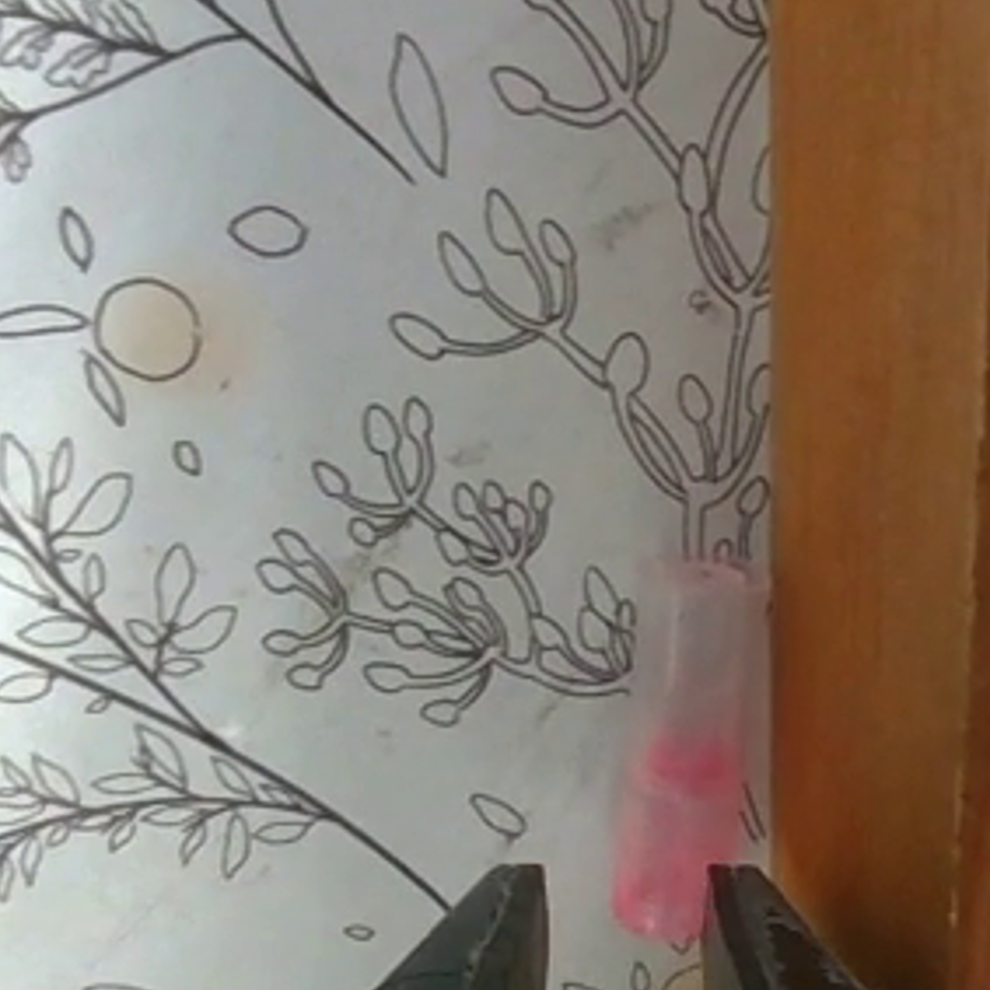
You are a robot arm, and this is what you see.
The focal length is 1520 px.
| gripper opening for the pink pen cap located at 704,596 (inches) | 0.5 |
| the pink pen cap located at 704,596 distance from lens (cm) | 15.4 |
